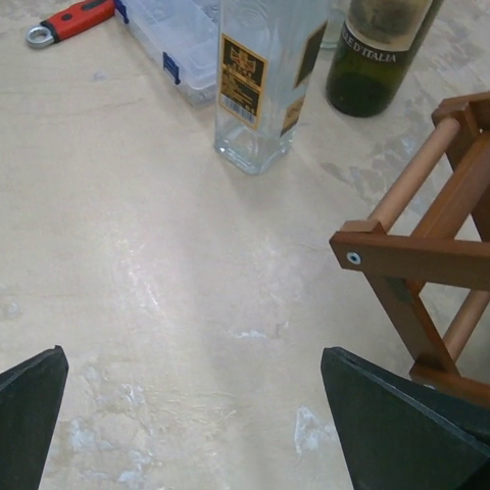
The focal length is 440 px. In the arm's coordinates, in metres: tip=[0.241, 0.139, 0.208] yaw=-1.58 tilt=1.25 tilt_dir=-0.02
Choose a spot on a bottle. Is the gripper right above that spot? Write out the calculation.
Bottle: at (386, 25)
Going straight down, the gripper lands at: (192, 435)
Gap right in the image: about 0.166 m
Gap up in the image: about 0.310 m
Image right, in the arm's axes = (cos(yaw), sin(yaw)) = (cos(-1.58), sin(-1.58)) = (-0.009, -1.000)
Image up, in the arm's axes = (-sin(yaw), cos(yaw)) = (1.000, -0.009)
Move = gap right * image right + gap up * image up = 0.166 * (-0.009, -1.000) + 0.310 * (1.000, -0.009) = (0.309, -0.169) m
Target = tip + move = (0.241, 0.139) + (0.309, -0.169) = (0.550, -0.030) m
Distance to move = sqrt(0.309^2 + (-0.169)^2) = 0.352 m
Lined up (within 0.02 m)? 0.352 >= 0.02, so no
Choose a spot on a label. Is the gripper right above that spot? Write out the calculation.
Label: at (242, 63)
Going straight down, the gripper lands at: (192, 435)
Gap right in the image: about 0.038 m
Gap up in the image: about 0.245 m
Image right, in the arm's axes = (cos(yaw), sin(yaw)) = (cos(-1.58), sin(-1.58)) = (-0.009, -1.000)
Image up, in the arm's axes = (-sin(yaw), cos(yaw)) = (1.000, -0.009)
Move = gap right * image right + gap up * image up = 0.038 * (-0.009, -1.000) + 0.245 * (1.000, -0.009) = (0.245, -0.040) m
Target = tip + move = (0.241, 0.139) + (0.245, -0.040) = (0.486, 0.099) m
Distance to move = sqrt(0.245^2 + (-0.040)^2) = 0.248 m
Lined up (within 0.02 m)? 0.248 >= 0.02, so no
